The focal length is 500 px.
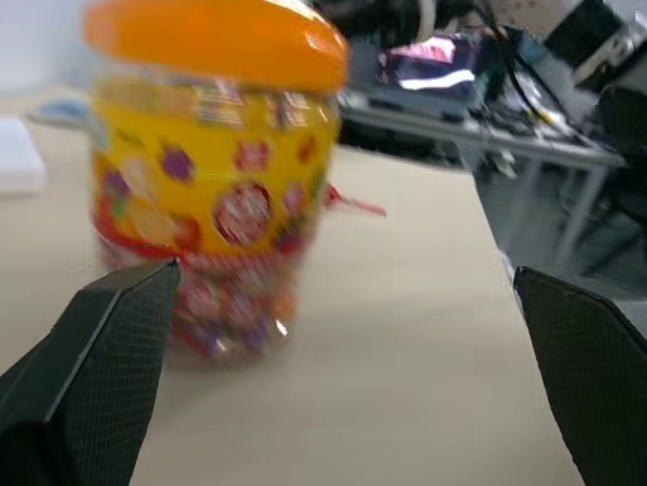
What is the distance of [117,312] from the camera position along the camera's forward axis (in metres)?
0.071

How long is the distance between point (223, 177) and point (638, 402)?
20.7 centimetres

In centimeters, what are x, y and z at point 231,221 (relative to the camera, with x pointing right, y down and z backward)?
(-4.8, -1.1, -25.6)

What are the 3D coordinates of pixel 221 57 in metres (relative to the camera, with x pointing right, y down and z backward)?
(-0.046, -0.084, -0.224)

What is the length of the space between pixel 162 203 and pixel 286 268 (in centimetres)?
7.8

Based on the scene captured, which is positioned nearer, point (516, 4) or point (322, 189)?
point (322, 189)

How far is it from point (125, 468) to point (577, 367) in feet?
0.236

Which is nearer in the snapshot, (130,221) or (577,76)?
(130,221)

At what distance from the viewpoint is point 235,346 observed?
29.5 cm

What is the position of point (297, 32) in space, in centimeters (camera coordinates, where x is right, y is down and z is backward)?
(-1.3, -9.9, -23.5)

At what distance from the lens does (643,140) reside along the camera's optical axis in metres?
0.407

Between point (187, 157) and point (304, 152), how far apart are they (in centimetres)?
5.9

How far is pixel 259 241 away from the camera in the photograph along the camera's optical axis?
0.266m

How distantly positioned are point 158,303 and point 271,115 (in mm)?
166

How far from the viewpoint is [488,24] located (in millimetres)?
446

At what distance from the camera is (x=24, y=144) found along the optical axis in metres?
0.504

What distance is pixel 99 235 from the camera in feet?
0.933

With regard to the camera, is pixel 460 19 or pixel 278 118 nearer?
pixel 278 118

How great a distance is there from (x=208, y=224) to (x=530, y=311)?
18.6 centimetres

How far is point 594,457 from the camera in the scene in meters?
0.075

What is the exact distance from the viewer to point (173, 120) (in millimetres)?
234
